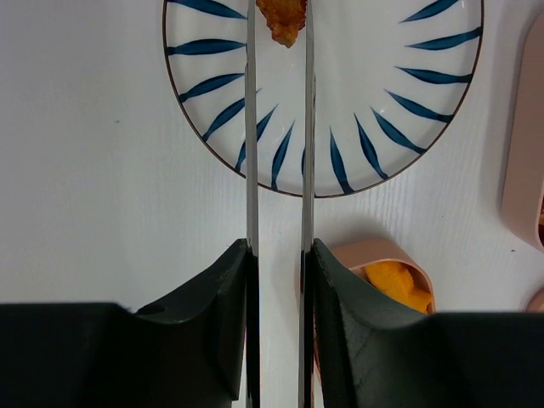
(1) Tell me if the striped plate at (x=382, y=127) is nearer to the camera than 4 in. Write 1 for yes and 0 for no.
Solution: 0
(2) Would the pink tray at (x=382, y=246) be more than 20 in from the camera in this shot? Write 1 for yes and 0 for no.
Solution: 0
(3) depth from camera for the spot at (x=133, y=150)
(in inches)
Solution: 9.4
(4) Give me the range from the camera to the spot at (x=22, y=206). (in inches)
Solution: 9.8
